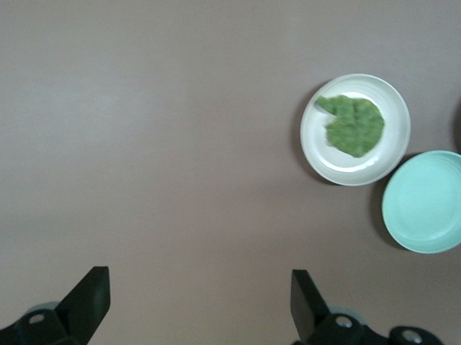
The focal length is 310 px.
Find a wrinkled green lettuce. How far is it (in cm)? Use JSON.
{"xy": [355, 131], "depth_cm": 55.9}
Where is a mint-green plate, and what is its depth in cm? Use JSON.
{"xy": [427, 200], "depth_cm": 59.5}
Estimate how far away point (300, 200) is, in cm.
58.9
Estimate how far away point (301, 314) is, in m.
0.130
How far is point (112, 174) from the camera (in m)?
0.563
